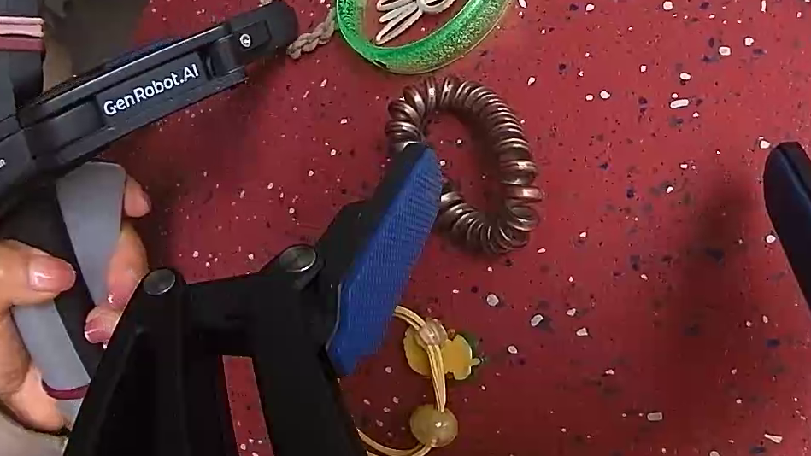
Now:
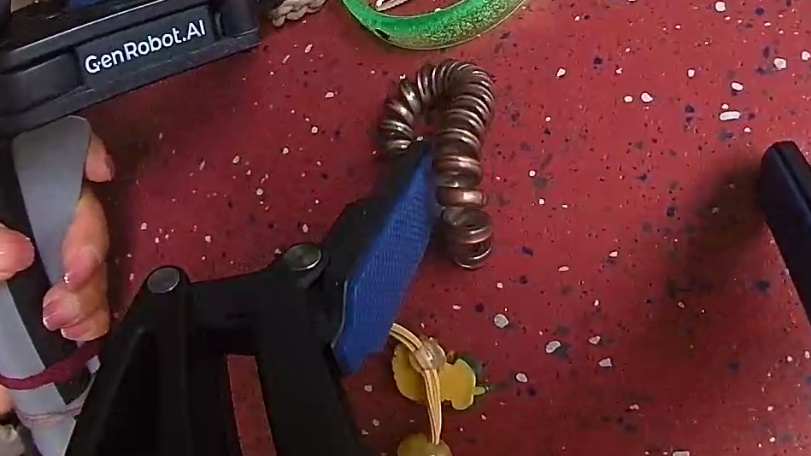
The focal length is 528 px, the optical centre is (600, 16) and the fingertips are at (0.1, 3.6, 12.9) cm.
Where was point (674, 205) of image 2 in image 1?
[633, 187]
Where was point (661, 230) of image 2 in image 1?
[623, 210]
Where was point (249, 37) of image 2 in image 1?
[235, 75]
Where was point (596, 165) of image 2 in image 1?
[565, 158]
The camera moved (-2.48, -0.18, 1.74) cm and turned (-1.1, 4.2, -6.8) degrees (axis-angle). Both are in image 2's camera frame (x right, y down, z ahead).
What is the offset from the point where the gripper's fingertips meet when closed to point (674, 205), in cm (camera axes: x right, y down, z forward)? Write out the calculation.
Match in image 1: (633, 187)
Lens distortion: small
Corrected for the turn = (633, 187) rotated by (1.1, -4.2, 6.8) degrees = (575, 176)
Shift in x = 575 - 674 = -99 px
Pixels from centre = 575 - 600 = -25 px
Depth = (focal length * move right - pixels from centre * move ahead) / shift = (528 * (-2.48) - (-25) * 1.74) / (-99) = (-1309.44 - (-43.5)) / (-99) = -1265.94 / (-99) = 12.8 cm
Right of the camera ~ 1.9 cm
Down from the camera ~ 4.8 cm
Offset = (right, down, depth) - fingertips = (1.9, 4.8, 12.8) - (0.1, 3.6, 12.9) = (1.8, 1.2, -0.1) cm
Would the fingertips close on that exact spot? maybe
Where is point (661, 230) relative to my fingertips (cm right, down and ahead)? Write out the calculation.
Match in image 1: (623, 210)
Lens distortion: small
Corrected for the turn = (623, 210) rotated by (1.1, -4.2, 6.8) degrees = (562, 198)
Shift in x = 562 - 661 = -99 px
Pixels from centre = 562 - 600 = -38 px
Depth = (focal length * move right - pixels from centre * move ahead) / shift = (528 * (-2.48) - (-38) * 1.74) / (-99) = (-1309.44 - (-66.12)) / (-99) = -1243.32 / (-99) = 12.6 cm
Right of the camera ~ 1.5 cm
Down from the camera ~ 5.4 cm
Offset = (right, down, depth) - fingertips = (1.5, 5.4, 12.6) - (0.1, 3.6, 12.9) = (1.4, 1.8, -0.3) cm
Would the fingertips close on that exact spot? maybe
